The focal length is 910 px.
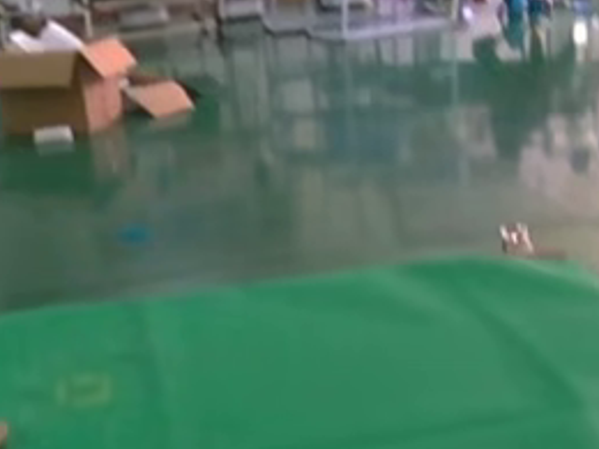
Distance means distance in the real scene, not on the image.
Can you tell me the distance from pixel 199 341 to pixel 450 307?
0.208 meters

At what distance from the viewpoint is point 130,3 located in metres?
6.489

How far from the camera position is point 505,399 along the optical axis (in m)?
0.621

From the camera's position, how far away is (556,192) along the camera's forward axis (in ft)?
11.910

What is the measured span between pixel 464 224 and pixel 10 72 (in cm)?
218.2

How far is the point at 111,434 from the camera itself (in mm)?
593

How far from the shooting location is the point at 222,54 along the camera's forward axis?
6191mm

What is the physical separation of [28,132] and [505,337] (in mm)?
3855

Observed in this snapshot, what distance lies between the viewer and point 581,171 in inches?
151.87

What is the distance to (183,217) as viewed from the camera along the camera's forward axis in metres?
3.414

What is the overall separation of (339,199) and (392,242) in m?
0.482

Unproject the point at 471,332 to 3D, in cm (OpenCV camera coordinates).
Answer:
(13.1, 8.5, 71.5)

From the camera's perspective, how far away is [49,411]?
62.5cm

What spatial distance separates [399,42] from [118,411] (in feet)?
19.459

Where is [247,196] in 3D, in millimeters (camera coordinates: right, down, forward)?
(-212, -105, 3609)

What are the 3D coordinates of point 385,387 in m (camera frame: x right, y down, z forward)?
(0.060, 0.116, 0.640)

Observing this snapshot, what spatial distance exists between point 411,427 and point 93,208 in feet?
10.061

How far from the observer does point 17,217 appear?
3455mm
